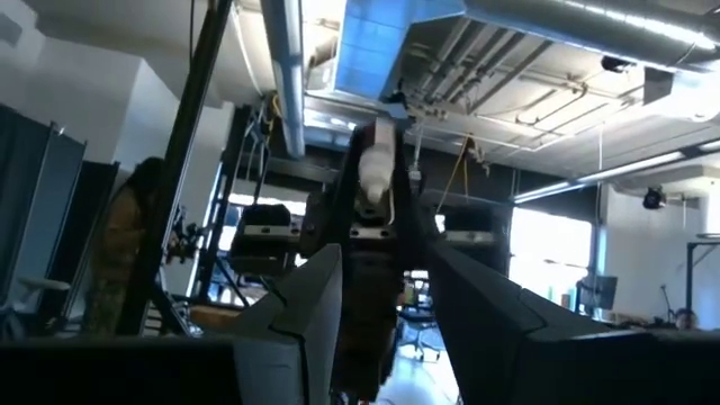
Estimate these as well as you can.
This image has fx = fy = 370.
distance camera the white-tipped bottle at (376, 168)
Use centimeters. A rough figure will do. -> 19 cm
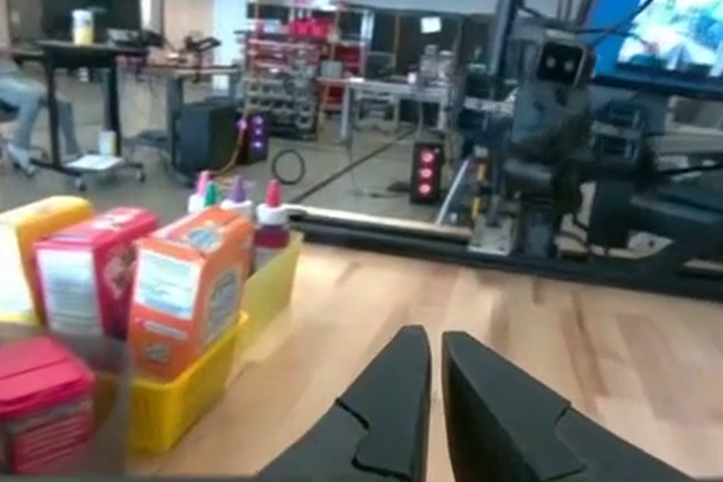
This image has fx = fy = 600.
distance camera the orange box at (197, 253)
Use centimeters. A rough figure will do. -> 30 cm
